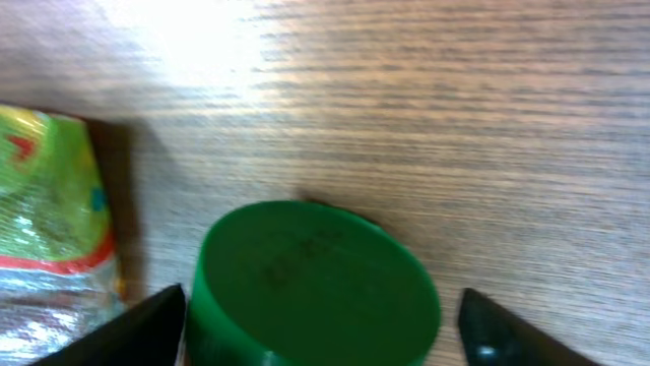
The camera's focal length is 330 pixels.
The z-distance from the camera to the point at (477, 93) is 9.8 centimetres.
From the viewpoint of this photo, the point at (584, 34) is 8.7 centimetres away.
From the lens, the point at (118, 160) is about 13.7 centimetres away.
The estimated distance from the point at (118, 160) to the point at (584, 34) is 16.6 centimetres.
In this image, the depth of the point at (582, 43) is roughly 8.8 centimetres.
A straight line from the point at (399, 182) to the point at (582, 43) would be 6.3 centimetres long.
